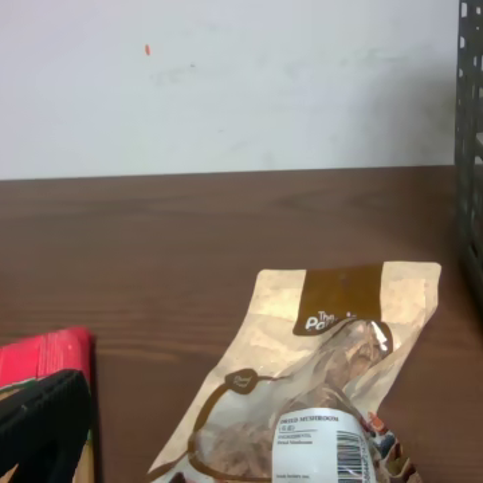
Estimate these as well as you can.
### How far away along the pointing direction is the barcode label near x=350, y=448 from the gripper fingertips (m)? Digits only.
0.071

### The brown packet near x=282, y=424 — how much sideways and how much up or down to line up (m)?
left by 0.006, then down by 0.109

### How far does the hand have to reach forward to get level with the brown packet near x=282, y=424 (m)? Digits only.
0.088

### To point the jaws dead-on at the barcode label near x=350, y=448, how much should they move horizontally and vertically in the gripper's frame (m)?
right by 0.027, then down by 0.107

